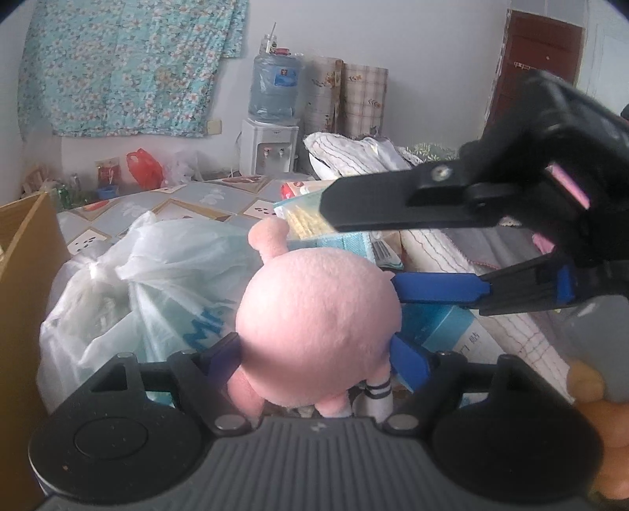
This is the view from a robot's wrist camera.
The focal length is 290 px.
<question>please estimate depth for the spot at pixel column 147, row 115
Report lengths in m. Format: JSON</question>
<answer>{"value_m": 1.27}</answer>
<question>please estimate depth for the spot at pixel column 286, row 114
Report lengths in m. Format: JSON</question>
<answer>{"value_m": 1.44}</answer>
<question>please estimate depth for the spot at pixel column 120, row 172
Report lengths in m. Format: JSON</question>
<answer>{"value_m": 1.37}</answer>
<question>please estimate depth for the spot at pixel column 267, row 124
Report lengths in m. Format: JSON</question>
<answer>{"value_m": 1.43}</answer>
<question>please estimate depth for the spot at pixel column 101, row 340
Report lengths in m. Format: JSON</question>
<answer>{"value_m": 0.13}</answer>
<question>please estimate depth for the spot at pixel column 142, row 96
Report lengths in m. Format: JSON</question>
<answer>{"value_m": 1.19}</answer>
